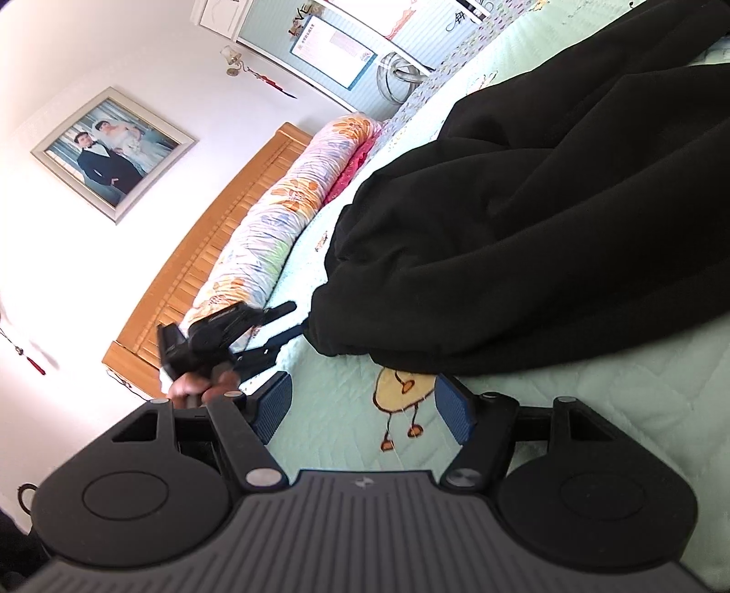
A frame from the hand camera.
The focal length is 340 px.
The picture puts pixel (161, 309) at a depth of 4.3 feet.
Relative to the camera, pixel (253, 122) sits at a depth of 6.6 feet.
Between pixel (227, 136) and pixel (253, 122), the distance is 0.8 feet.
